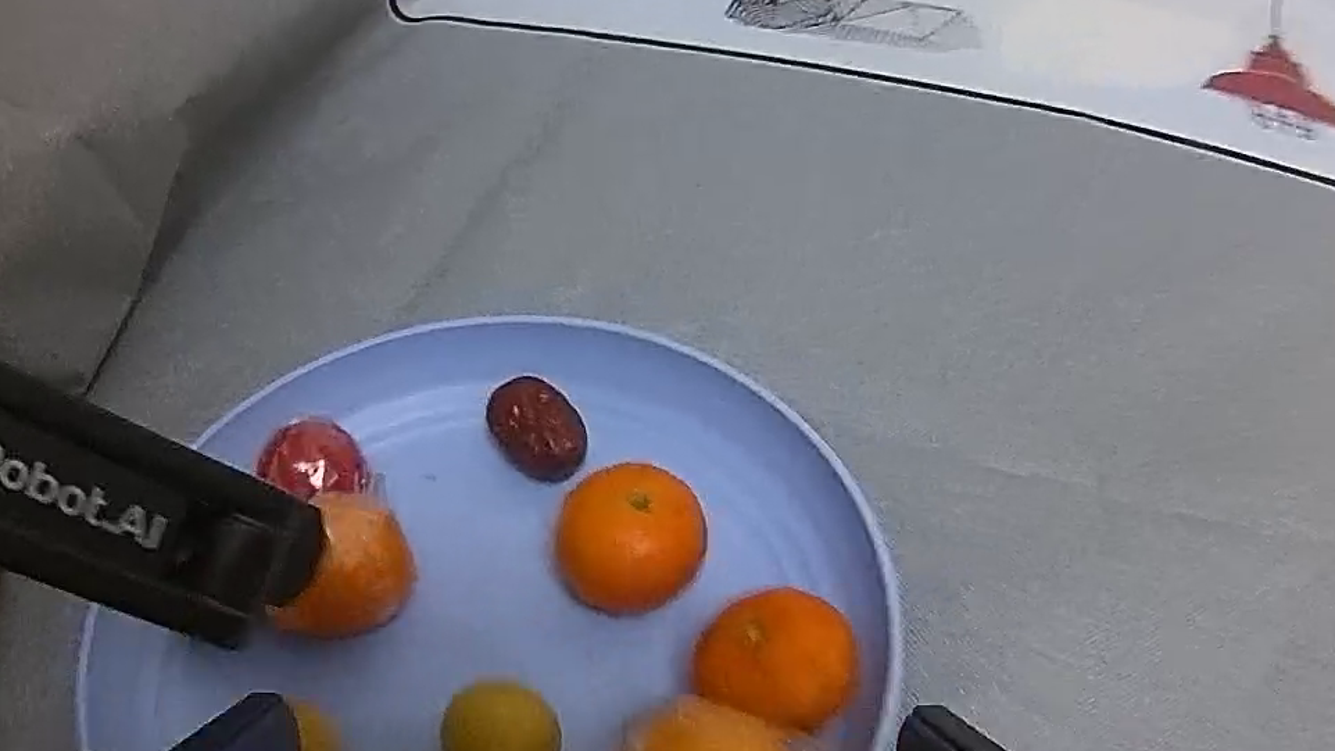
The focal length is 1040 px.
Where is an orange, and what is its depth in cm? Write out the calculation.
Location: (634, 532)
Endpoints: (555, 538), (705, 538)
Size in pixels = 705 - 555 = 150 px
Physical size ~ 3.6 cm
Depth = focal length * physical size / size in pixels = 1040 * 3.6 / 150 = 25.0 cm
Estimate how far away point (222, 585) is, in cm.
12.8
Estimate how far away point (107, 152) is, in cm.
30.0
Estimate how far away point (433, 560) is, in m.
0.271
